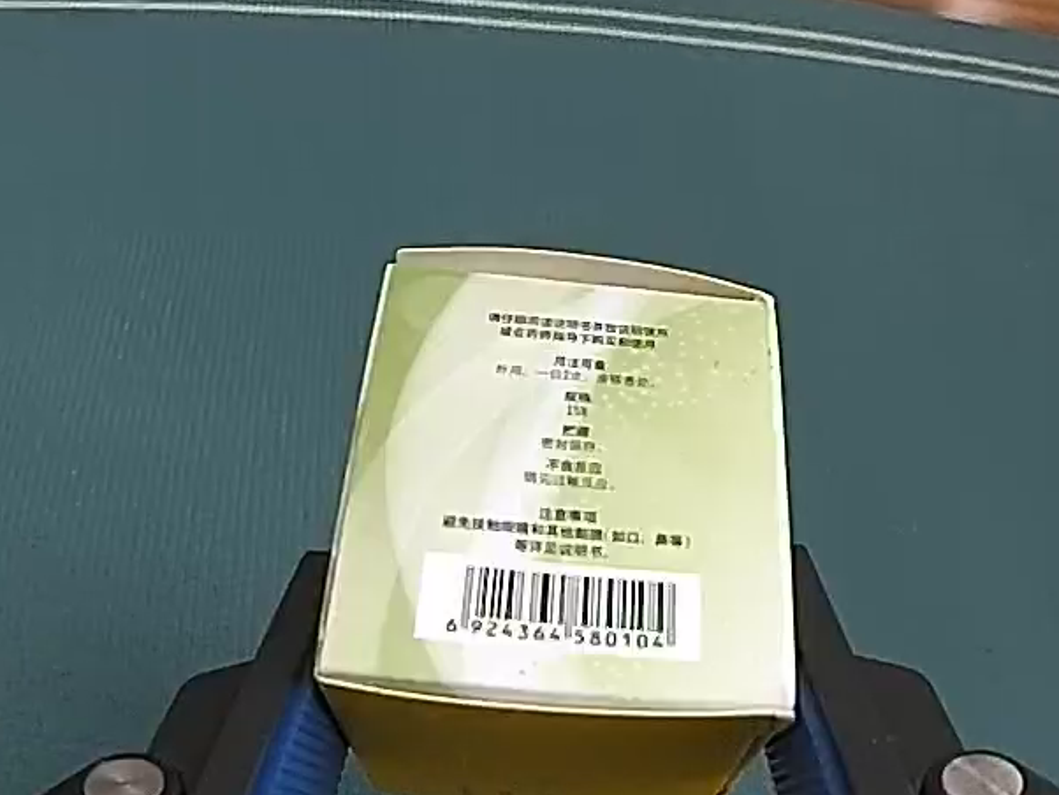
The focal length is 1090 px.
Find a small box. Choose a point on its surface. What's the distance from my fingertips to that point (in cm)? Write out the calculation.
Where the fingertips would meet: at (549, 571), depth ~ 13.1 cm
Small box: at (562, 537), depth ~ 9.6 cm
Forward = object depth - fingertip depth = 9.6 - 13.1 = -3.5 cm
Right of the fingertips ~ 0.1 cm
Down from the fingertips ~ -1.2 cm
Straight-line distance = sqrt(forward**2 + right**2 + down**2) = sqrt((-3.5)**2 + 0.1**2 + (-1.2)**2) = 3.7 cm
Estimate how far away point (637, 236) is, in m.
0.274
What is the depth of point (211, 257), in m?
0.240
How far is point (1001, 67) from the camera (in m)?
0.383
